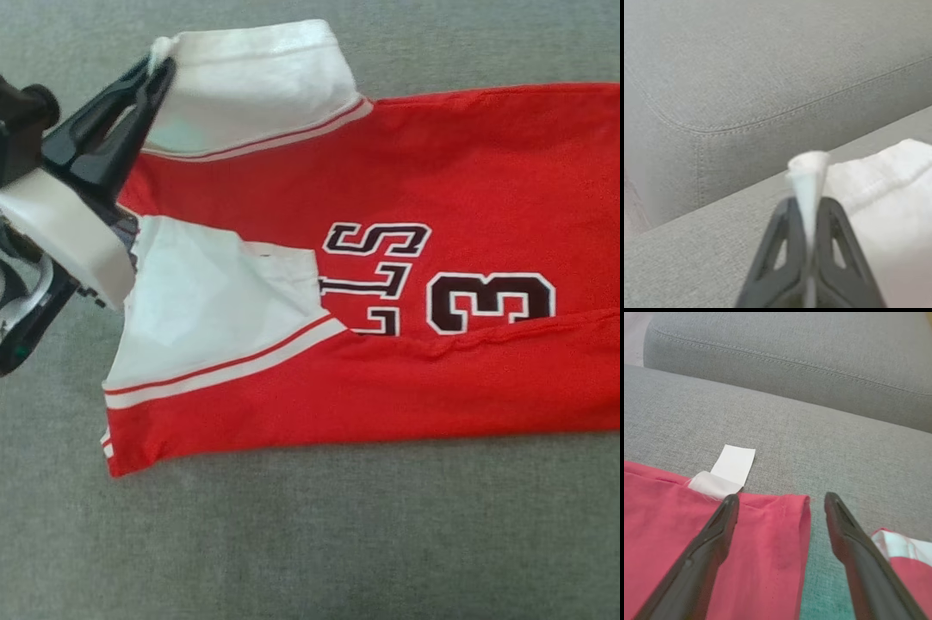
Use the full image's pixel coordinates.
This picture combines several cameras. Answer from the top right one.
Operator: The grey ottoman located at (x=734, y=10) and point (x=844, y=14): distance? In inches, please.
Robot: I get 6.2 inches.
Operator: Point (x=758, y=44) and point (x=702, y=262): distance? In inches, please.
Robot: I get 13.9 inches.
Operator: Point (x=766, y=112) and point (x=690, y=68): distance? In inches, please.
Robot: I get 4.8 inches.
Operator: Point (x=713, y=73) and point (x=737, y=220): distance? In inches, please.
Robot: I get 10.3 inches.
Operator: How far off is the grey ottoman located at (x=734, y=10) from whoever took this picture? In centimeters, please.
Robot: Roughly 65.0 centimeters from the viewpoint.
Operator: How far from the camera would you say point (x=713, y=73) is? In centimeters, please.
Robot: Looks like 53.4 centimeters.
